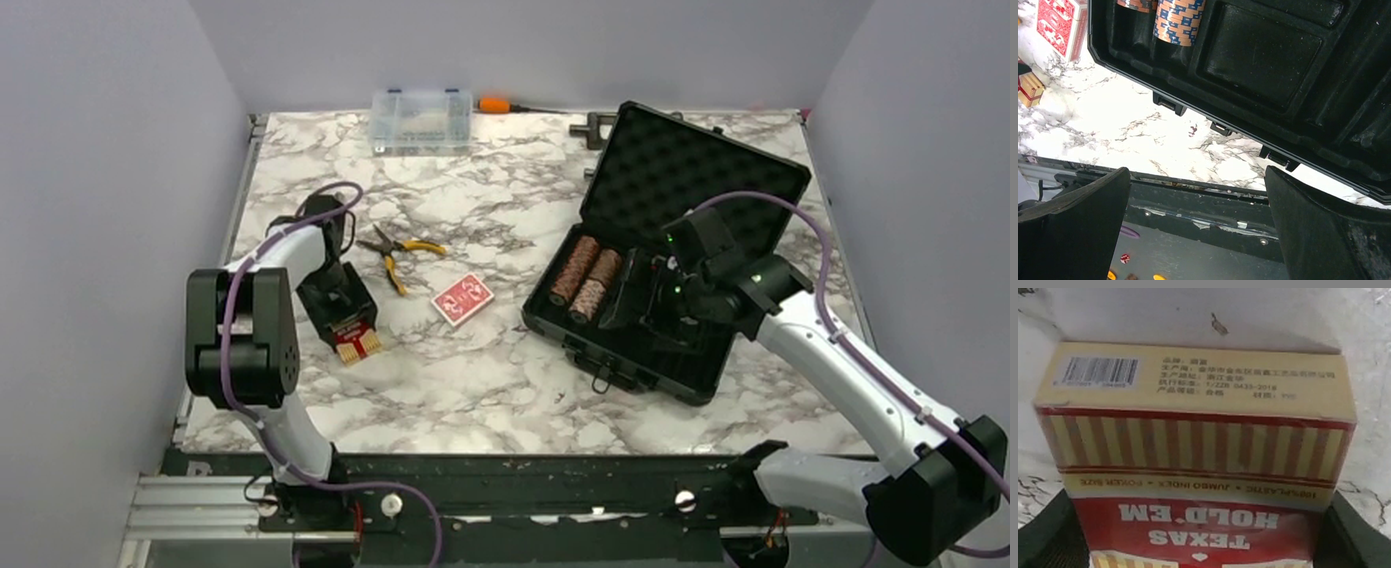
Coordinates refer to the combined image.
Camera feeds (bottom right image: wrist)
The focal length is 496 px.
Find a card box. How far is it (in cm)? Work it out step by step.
Position in the image: (1196, 461)
Edges: (1058, 468), (1337, 480)
Span in pixels = sqrt((1337 - 1058)^2 + (480 - 468)^2) = 279 px
True span ≈ 6.1 cm
Depth = focal length * true span / span in pixels = 496 * 6.1 / 279 = 10.8 cm
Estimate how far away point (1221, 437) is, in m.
0.100
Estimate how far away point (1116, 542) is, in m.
0.097
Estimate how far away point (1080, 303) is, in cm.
10.4
